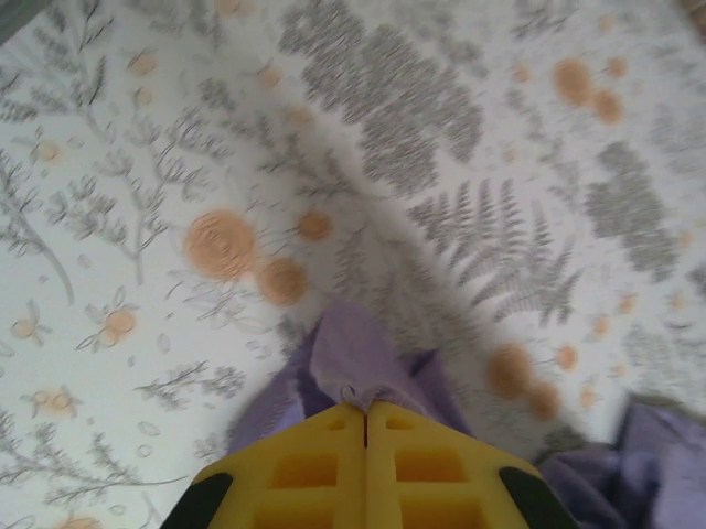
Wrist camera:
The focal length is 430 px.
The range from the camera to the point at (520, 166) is 32.3 cm.
